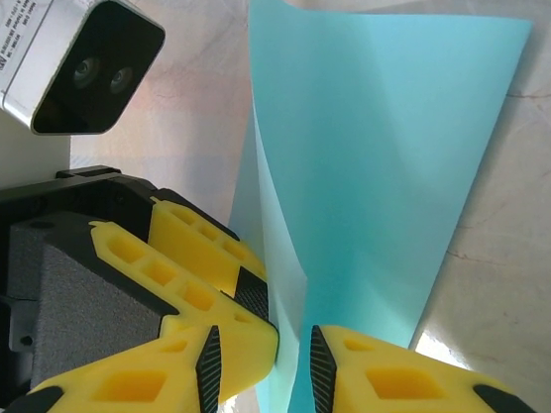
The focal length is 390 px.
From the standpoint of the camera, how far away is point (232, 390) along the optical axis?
107 mm

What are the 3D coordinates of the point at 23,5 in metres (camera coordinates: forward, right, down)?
(0.091, -0.062, -0.049)

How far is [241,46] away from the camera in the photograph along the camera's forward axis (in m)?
0.158

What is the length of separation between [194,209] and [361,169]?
75mm

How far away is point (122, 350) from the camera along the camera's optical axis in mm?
93

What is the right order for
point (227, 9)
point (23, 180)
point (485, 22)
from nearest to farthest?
point (485, 22), point (23, 180), point (227, 9)

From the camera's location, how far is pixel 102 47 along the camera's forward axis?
0.338 feet

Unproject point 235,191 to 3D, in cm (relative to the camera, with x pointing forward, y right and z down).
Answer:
(16.8, -1.7, -0.6)

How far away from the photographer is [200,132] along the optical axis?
0.190 meters

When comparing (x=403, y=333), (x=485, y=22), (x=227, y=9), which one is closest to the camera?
(x=485, y=22)

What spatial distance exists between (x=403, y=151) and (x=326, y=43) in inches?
1.74

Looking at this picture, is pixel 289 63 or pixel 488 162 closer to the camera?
pixel 488 162

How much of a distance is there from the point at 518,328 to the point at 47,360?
11.0cm

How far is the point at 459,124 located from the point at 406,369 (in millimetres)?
55

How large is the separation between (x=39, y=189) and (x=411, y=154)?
107 mm

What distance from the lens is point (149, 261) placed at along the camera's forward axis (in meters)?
0.106

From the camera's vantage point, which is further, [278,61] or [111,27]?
[278,61]

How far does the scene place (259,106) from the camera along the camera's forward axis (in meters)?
0.143

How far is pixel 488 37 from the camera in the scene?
3.31 inches

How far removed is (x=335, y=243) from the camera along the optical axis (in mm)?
123

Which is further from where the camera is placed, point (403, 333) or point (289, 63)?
point (289, 63)

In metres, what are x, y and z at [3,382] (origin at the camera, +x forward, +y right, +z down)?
(0.110, -0.079, 0.052)
